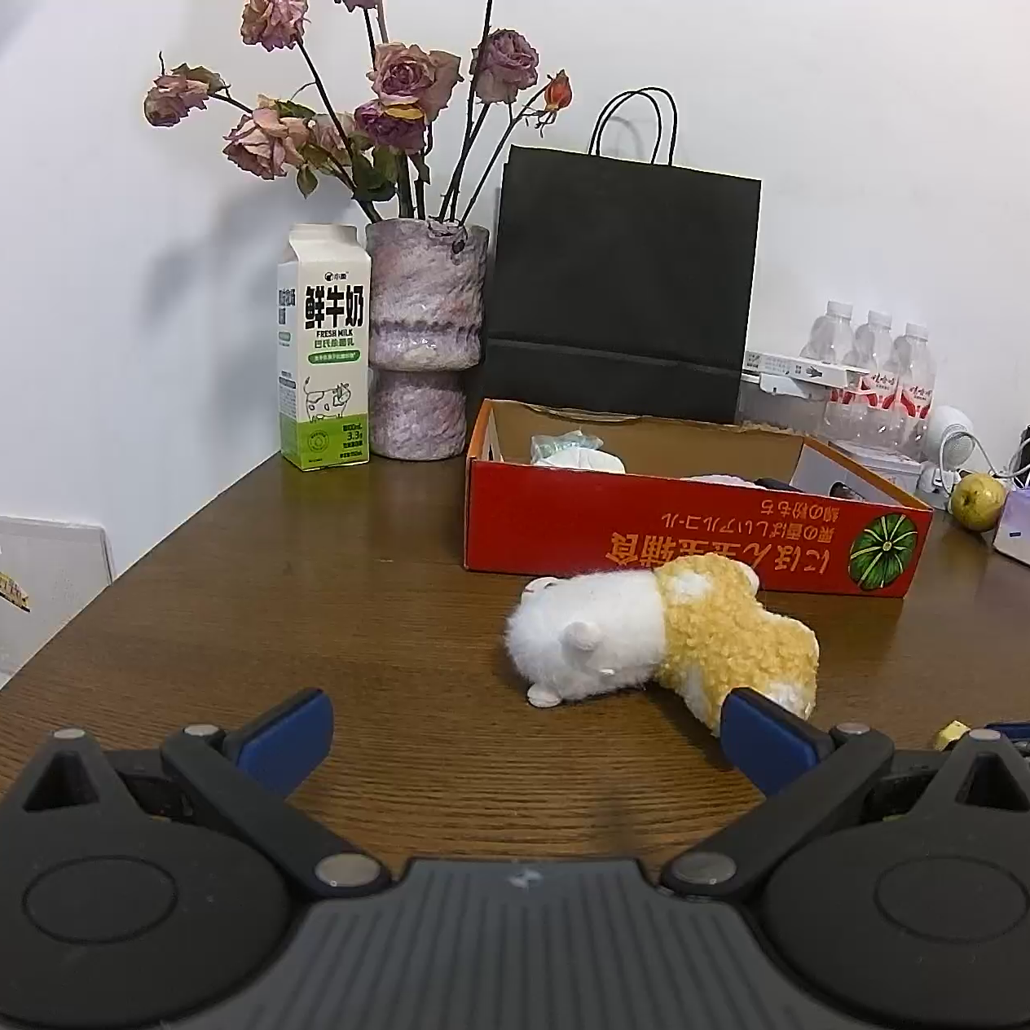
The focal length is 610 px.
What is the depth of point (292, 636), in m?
0.294
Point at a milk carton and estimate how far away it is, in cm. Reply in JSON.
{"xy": [324, 274], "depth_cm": 49.0}
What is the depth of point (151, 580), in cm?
32.7
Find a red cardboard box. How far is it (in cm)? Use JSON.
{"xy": [532, 520], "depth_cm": 36.3}
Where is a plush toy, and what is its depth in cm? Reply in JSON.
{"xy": [686, 623], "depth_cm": 24.9}
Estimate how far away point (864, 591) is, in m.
0.390
